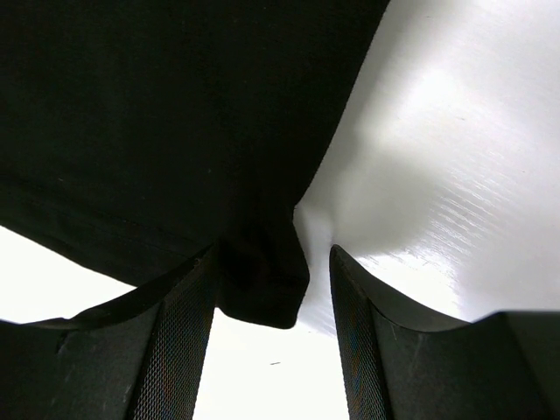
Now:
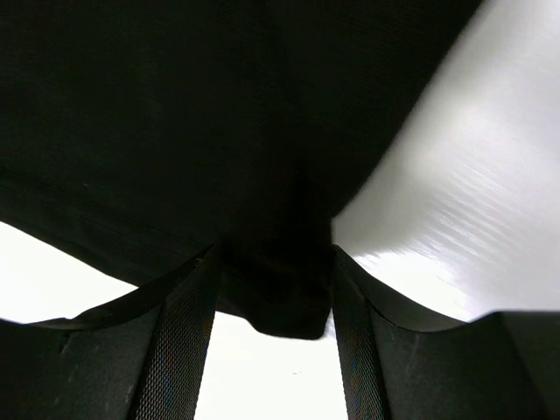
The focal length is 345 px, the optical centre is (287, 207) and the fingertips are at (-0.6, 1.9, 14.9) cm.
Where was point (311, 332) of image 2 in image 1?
[284, 321]
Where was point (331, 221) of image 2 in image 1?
[298, 207]
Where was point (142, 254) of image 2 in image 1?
[119, 246]
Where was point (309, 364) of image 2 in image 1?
[284, 353]
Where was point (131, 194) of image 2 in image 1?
[105, 187]
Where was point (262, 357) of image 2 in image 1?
[239, 346]
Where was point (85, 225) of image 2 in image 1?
[61, 219]
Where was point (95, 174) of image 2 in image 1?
[70, 169]
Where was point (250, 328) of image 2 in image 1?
[225, 316]
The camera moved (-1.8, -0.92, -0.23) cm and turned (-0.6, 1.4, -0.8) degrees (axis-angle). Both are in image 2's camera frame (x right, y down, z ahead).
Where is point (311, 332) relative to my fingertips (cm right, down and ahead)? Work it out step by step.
Same point in image 1: (284, 321)
Lens distortion: small
With the camera's turn undone = (284, 321) rotated by (0.6, -1.4, 0.8) degrees = (274, 317)
Parallax in x = 274 - 311 = -37 px
Pixels from centre = 274 - 287 = -13 px
Depth = (focal length * move right - pixels from centre * move ahead) / parallax = (345 * (-1.8) - (-13) * (-0.23)) / (-37) = (-621 - 2.99) / (-37) = -623.99 / (-37) = 16.9 cm
Right of the camera = (x - centre x) * depth / focal length = (311 - 287) * 16.9 / 345 = 1.2 cm
Down from the camera = (y - centre y) * depth / focal length = (332 - 207) * 16.9 / 345 = 6.1 cm
Offset = (right, down, depth) - fingertips = (1.2, 6.1, 16.9) - (-0.6, 1.9, 14.9) = (1.8, 4.2, 2.0) cm
Would closing now pinch that exact spot? no
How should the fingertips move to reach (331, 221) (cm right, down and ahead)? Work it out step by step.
Same point in image 1: (298, 207)
Lens distortion: small
With the camera's turn undone = (298, 207) rotated by (0.6, -1.4, 0.8) degrees = (290, 203)
Parallax in x = 290 - 331 = -41 px
Pixels from centre = 290 - 287 = 3 px
Depth = (focal length * move right - pixels from centre * move ahead) / parallax = (345 * (-1.8) - 3 * (-0.23)) / (-41) = (-621 - (-0.69)) / (-41) = -620.31 / (-41) = 15.1 cm
Right of the camera = (x - centre x) * depth / focal length = (331 - 287) * 15.1 / 345 = 1.9 cm
Down from the camera = (y - centre y) * depth / focal length = (221 - 207) * 15.1 / 345 = 0.6 cm
Offset = (right, down, depth) - fingertips = (1.9, 0.6, 15.1) - (-0.6, 1.9, 14.9) = (2.5, -1.3, 0.2) cm
Would closing now pinch that exact spot? maybe
